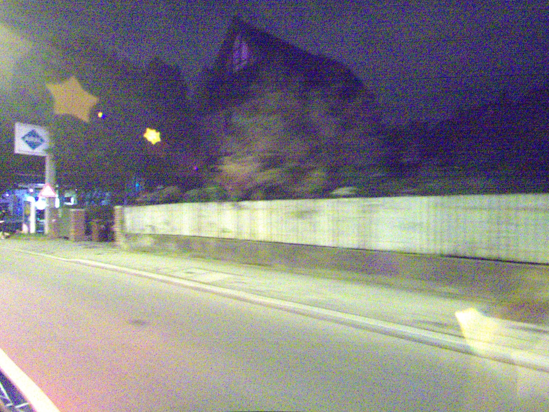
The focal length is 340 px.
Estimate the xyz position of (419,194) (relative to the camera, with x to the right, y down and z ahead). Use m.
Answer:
(2.83, -0.22, 6.76)

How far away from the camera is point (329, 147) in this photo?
25.6 ft

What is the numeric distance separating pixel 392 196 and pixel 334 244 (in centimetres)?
147

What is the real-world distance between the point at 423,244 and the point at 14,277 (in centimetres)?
876

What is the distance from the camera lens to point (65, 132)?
61.3ft

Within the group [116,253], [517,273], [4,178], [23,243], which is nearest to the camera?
[517,273]

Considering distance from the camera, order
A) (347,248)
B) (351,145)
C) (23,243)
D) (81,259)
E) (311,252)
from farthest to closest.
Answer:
(23,243)
(81,259)
(351,145)
(311,252)
(347,248)

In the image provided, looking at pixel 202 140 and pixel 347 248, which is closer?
pixel 347 248

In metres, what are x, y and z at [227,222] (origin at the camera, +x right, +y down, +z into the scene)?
(-1.23, 0.42, 8.96)

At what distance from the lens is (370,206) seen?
6383 mm

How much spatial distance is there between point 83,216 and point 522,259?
54.8 feet

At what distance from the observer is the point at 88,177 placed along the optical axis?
71.0 ft

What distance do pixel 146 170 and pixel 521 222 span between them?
2914 cm

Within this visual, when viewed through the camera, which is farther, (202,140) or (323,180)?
(202,140)

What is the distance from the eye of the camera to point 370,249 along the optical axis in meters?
6.37

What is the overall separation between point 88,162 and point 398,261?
20.0 m

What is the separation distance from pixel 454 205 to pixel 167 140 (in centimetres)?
2689

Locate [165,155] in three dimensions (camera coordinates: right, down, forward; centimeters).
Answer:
(-925, -422, 2894)

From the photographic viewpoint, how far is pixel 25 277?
7.87 metres

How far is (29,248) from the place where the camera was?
14347 mm

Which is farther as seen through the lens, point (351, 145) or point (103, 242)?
point (103, 242)

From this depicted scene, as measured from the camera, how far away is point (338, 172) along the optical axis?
25.1ft

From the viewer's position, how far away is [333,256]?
675cm
